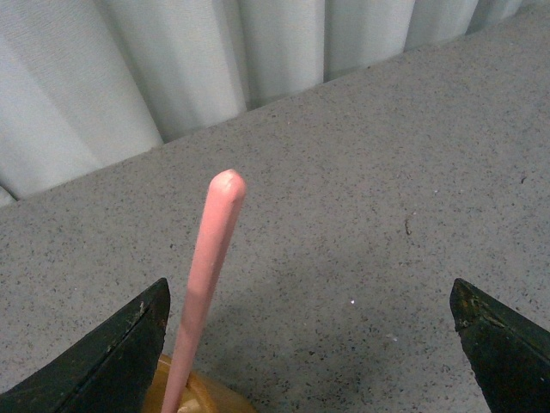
Pointing the fingers straight at the pink chopstick at (228, 187) calls for a shift of 2 cm to the left and 4 cm up.
